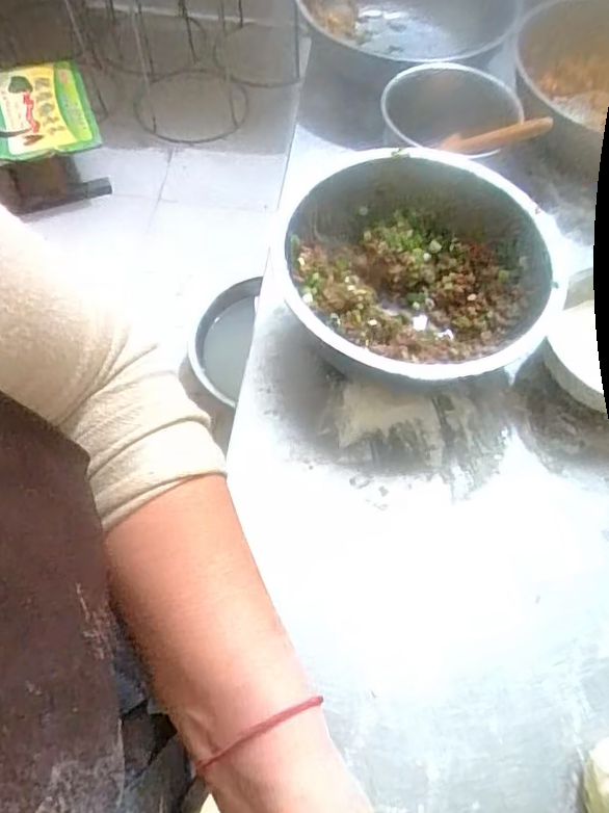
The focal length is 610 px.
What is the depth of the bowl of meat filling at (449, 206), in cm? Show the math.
Edge pixels: (274, 262), (566, 262)
Physical span ≈ 25.6 cm
Span in the image = 566 - 274 = 292 px
Distance = focal length · physical span / span in the image = 610 · 25.6 / 292 = 53.5 cm
